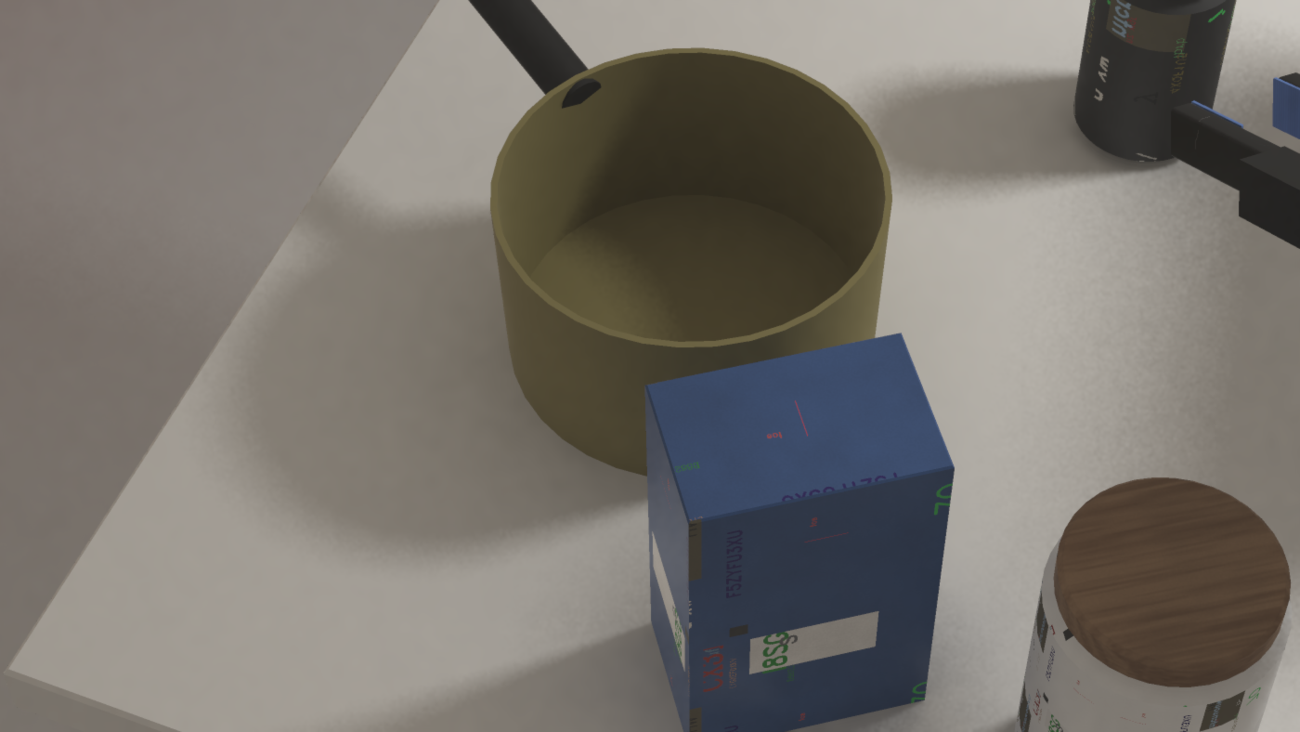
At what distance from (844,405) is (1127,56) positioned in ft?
1.04

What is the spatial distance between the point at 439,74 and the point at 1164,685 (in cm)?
53.6

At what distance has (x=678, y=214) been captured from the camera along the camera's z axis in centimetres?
122.3

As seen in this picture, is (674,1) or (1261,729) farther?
(674,1)

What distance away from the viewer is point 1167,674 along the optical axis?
90.2 cm

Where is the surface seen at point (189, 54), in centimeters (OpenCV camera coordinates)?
(-42.0, -28.4, 239.6)

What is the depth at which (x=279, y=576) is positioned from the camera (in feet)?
3.63

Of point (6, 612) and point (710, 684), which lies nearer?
point (710, 684)

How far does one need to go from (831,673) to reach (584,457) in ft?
0.56

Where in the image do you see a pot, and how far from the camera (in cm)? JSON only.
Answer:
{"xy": [674, 225], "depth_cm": 121.9}

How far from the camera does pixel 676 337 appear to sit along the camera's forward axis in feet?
3.86

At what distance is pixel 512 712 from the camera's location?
106.3 centimetres

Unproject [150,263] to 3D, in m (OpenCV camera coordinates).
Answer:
(-0.426, -0.088, 2.241)

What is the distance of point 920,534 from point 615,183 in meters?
0.31

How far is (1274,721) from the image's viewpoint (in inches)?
41.54

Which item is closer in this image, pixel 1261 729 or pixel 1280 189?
pixel 1280 189

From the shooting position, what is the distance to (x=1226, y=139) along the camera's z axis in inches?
37.98

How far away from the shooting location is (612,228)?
1.22 meters
